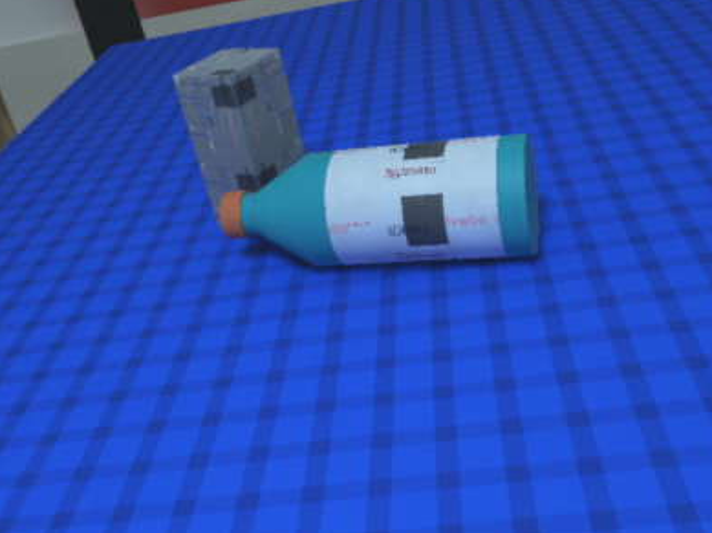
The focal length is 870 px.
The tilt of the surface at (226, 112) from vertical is 0 degrees.
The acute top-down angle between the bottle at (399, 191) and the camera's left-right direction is 14 degrees.
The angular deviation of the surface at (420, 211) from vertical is 18 degrees.
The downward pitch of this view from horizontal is 29 degrees.
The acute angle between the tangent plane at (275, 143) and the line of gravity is 0 degrees.
